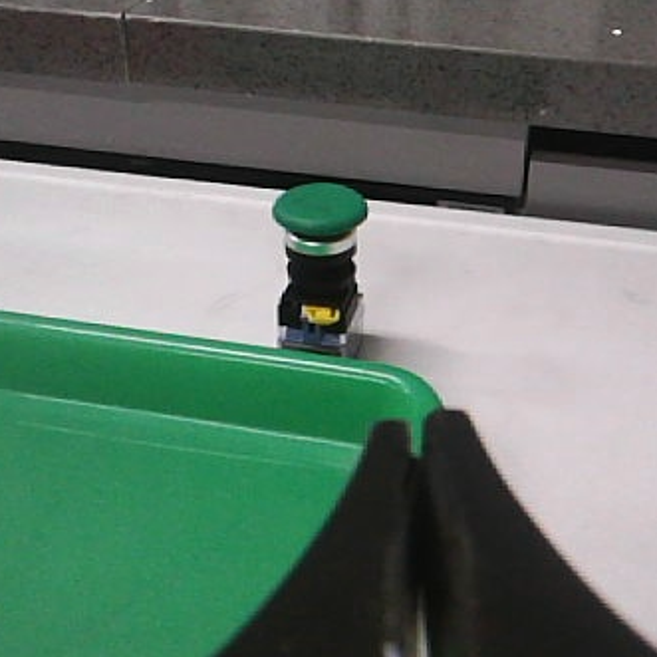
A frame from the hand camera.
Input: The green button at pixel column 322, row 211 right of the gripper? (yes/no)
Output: no
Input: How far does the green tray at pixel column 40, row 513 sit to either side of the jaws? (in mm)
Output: left by 133 millimetres
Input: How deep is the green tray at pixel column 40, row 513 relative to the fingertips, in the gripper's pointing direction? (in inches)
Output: around 7.4 inches
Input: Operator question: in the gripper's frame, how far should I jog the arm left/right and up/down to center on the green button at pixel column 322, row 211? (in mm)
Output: left by 40 millimetres / down by 61 millimetres
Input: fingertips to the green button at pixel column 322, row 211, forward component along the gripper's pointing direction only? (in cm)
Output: around 26.8 centimetres
